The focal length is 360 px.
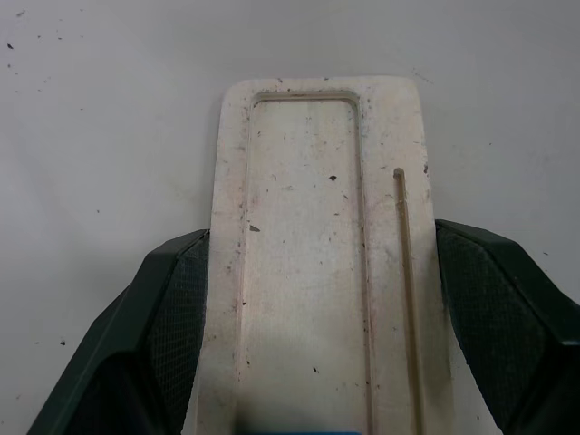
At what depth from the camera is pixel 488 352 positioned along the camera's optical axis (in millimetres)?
71

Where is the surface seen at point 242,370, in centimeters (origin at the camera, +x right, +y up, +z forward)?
(-1.2, -3.8, 8.9)

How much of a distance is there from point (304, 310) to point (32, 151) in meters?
0.105

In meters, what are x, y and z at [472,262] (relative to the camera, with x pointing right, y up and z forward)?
(0.040, -0.010, 0.077)

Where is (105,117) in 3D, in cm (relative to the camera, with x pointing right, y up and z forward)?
(-6.3, 3.5, 12.0)

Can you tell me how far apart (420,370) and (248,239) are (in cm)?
5.5

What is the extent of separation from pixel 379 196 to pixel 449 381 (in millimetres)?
50

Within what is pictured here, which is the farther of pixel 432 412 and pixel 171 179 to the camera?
pixel 171 179

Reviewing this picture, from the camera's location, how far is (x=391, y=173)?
0.335 feet

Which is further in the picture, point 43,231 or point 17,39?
point 17,39

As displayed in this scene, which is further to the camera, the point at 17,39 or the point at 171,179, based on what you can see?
the point at 17,39

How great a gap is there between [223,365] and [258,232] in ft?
0.118

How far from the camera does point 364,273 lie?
9.5 centimetres

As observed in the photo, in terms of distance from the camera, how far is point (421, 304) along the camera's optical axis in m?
0.089

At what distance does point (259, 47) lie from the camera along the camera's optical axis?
0.125 m

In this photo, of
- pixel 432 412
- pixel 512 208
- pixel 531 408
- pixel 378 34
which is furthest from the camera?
pixel 378 34

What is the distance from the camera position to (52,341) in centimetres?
9.8

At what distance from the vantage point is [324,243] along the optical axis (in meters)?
0.099

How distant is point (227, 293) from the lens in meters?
0.093

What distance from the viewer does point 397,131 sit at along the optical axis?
106mm

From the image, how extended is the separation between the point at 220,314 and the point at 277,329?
0.050ft

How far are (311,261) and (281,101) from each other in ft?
0.170

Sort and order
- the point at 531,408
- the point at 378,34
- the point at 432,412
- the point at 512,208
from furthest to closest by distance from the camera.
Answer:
the point at 378,34 > the point at 512,208 > the point at 432,412 > the point at 531,408
